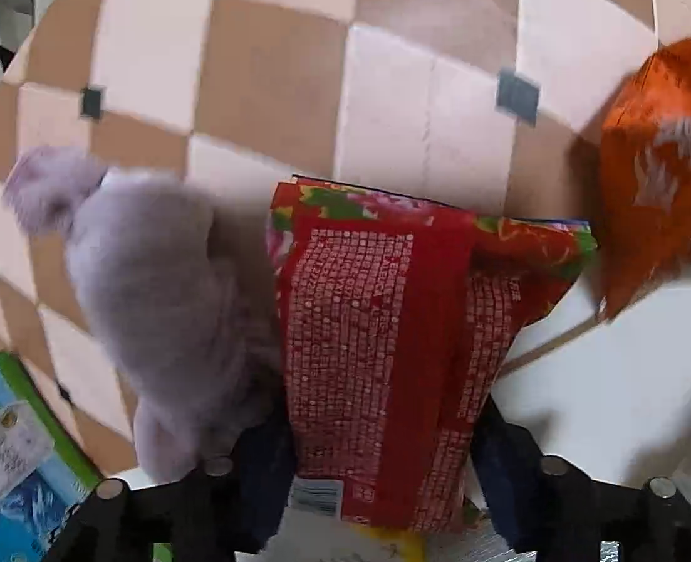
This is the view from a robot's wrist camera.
Can you tell if point [307, 465] is closer to the camera than point [512, 4]? Write 1 for yes and 0 for no.
0

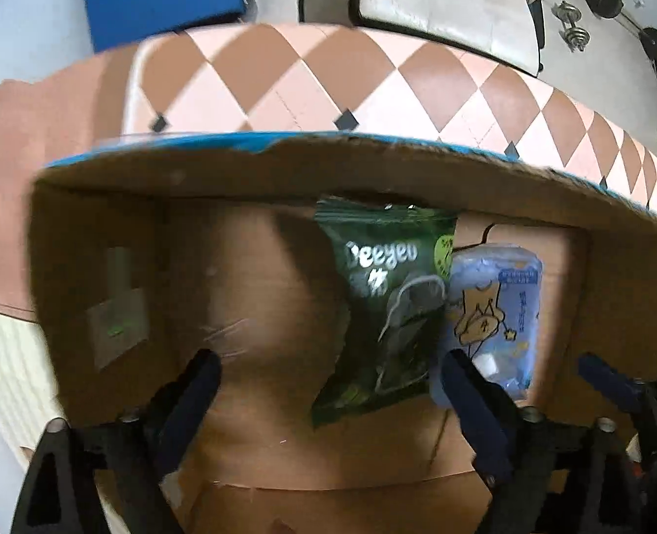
Can you tell if point [355, 54] is closer to the camera than point [553, 243]? Write 1 for yes and 0 for no.
1

